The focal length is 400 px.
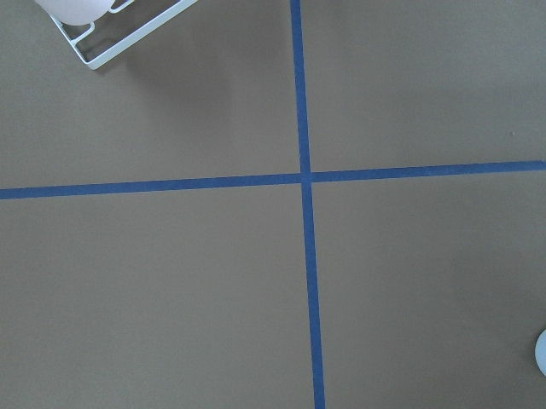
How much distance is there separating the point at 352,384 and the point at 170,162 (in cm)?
27.7

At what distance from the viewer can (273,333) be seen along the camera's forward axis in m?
0.38

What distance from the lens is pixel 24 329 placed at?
0.38 meters

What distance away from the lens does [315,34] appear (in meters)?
0.40

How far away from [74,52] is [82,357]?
0.30 meters

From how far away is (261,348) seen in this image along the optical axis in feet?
1.24

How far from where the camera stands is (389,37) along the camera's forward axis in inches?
15.62

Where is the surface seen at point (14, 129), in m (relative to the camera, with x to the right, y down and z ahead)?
(-0.257, -0.076, 0.391)

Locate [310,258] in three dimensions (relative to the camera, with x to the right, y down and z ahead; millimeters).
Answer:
(35, 50, 384)

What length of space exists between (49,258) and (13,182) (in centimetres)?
8.3

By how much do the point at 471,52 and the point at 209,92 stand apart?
0.868 feet

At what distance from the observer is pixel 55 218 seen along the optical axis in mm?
386

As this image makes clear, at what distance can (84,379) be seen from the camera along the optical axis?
37.8 cm

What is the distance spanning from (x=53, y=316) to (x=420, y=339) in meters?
0.35

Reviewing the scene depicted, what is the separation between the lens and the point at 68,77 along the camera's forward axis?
1.294 feet

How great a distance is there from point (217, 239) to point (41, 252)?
0.17m

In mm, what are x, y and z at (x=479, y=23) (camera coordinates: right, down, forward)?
(208, -185, 398)

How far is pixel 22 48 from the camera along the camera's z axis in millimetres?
396
